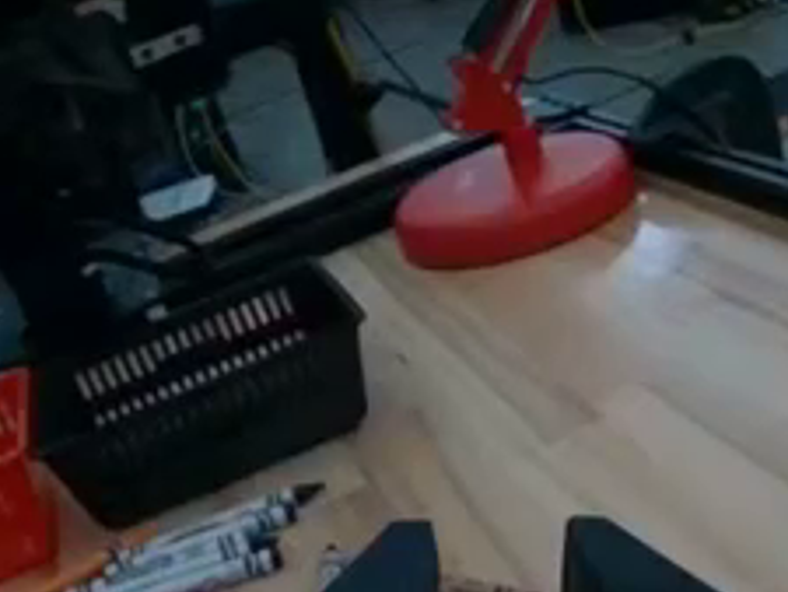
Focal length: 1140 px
> At a 20 cm opening, is the black basket at [222, 390] narrow enough for the gripper fingers?
A) No
B) Yes
B
> Does the black basket at [222, 390] have to shift right or left so it's in the horizontal middle of the photo?
A) right
B) left
A
